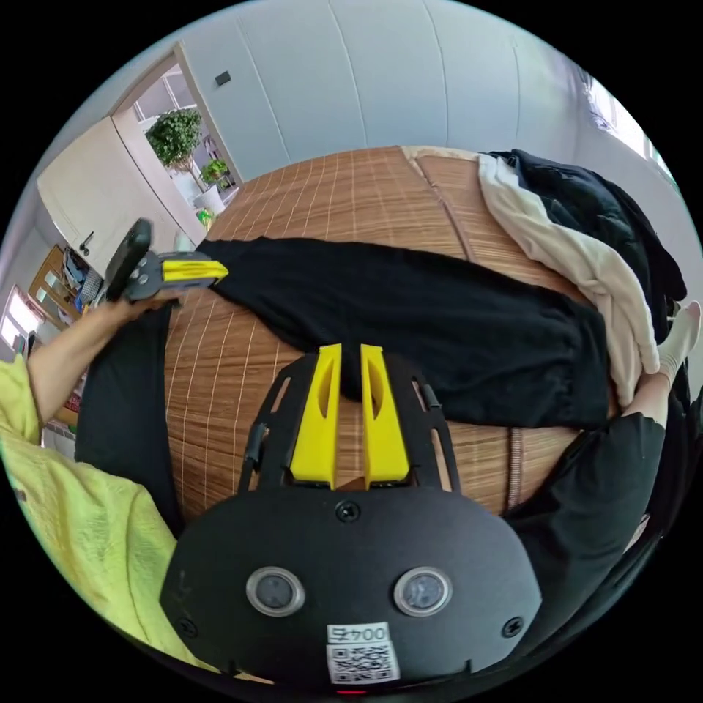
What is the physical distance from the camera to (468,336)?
281mm

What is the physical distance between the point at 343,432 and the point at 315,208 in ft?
2.158

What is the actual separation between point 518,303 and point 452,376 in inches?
7.42

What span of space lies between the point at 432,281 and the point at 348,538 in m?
0.375

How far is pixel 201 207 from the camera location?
6.734ft

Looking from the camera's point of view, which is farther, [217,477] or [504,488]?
[217,477]

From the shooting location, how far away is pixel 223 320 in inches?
16.46

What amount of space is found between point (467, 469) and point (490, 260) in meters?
0.403

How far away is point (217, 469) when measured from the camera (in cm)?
29.2

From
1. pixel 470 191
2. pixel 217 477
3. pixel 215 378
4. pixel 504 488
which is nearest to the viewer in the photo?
pixel 504 488

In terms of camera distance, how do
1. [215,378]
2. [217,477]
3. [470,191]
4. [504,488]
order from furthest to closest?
[470,191]
[215,378]
[217,477]
[504,488]

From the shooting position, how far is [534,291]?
0.907 feet

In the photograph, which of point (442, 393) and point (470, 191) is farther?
point (470, 191)

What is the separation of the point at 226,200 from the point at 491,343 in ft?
14.408

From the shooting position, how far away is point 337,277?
0.382 metres

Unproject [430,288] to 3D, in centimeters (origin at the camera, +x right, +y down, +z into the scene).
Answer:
(13.2, -12.0, 33.1)

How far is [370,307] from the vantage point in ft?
1.115

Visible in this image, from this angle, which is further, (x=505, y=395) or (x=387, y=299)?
(x=387, y=299)

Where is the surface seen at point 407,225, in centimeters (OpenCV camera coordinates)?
(12.9, -32.6, 43.6)

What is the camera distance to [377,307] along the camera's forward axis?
0.336m

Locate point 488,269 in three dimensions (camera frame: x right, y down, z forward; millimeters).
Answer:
(243, -159, 306)

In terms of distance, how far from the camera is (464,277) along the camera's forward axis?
1.058ft

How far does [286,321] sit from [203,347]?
24.1 centimetres
